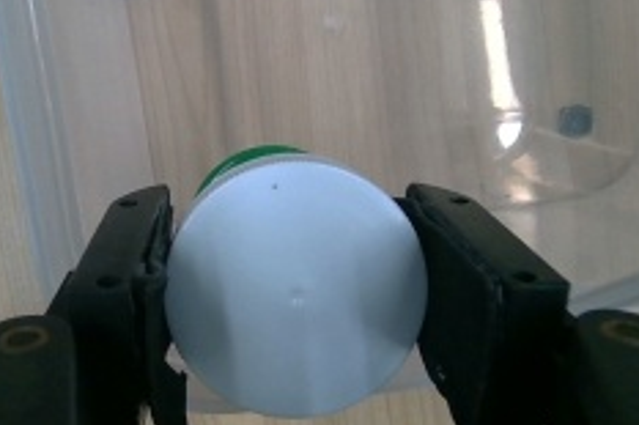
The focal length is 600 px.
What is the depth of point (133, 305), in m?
0.073
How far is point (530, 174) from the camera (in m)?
0.208
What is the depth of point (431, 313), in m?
0.086
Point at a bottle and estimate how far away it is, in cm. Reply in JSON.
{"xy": [294, 283], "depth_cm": 8.5}
